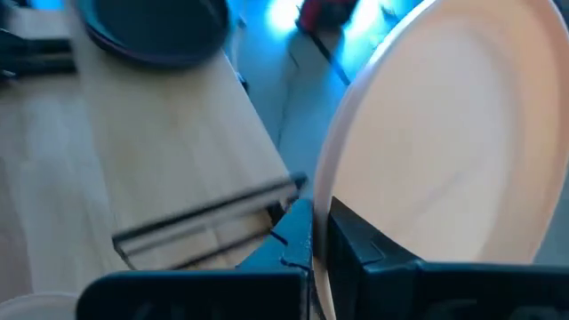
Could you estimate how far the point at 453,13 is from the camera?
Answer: approximately 12.8 cm
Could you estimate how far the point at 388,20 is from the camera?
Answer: approximately 290.8 cm
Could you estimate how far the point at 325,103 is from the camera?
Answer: approximately 194.2 cm
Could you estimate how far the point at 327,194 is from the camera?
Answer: approximately 9.6 cm
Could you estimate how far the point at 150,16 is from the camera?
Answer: approximately 39.4 cm
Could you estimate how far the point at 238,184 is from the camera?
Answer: approximately 34.1 cm
